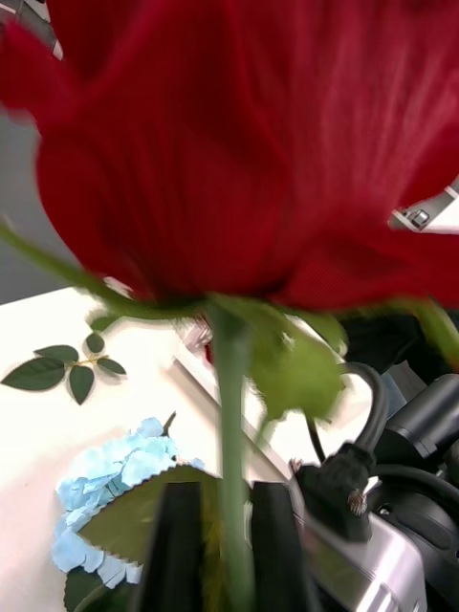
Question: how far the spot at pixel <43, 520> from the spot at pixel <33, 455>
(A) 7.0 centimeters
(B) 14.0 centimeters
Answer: (A) 7.0 centimeters

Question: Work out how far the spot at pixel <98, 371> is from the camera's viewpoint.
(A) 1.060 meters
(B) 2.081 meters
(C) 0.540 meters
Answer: (C) 0.540 meters

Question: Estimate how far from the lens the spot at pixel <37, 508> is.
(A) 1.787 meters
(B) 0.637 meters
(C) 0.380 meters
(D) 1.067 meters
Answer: (C) 0.380 meters

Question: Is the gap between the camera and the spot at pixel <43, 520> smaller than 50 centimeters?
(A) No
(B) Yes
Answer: (B) Yes

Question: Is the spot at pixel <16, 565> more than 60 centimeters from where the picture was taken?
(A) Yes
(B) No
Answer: (B) No

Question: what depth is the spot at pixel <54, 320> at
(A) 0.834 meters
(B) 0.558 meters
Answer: (B) 0.558 meters

